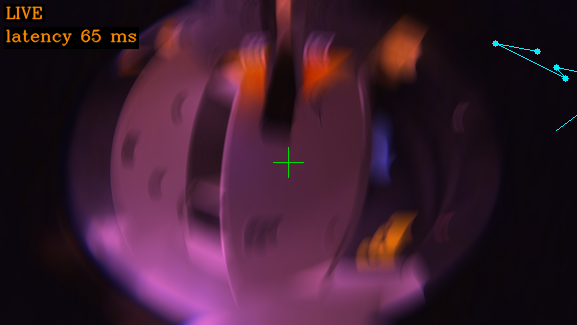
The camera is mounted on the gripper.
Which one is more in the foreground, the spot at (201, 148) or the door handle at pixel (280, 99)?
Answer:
the door handle at pixel (280, 99)
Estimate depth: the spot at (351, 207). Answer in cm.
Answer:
25.9 centimeters
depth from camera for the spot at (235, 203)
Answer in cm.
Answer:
12.7 centimeters
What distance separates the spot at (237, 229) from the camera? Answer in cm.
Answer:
12.8 centimeters
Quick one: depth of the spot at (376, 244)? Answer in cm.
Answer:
57.4 centimeters
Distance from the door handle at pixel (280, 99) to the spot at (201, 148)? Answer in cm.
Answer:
46.2 centimeters
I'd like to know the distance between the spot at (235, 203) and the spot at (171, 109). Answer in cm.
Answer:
37.9 centimeters
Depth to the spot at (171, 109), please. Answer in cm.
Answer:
28.1 centimeters
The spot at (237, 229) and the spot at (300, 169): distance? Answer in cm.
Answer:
10.5 centimeters
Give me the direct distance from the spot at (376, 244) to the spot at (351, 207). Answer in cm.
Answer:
65.0 centimeters
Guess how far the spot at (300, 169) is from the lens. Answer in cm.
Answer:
16.6 centimeters
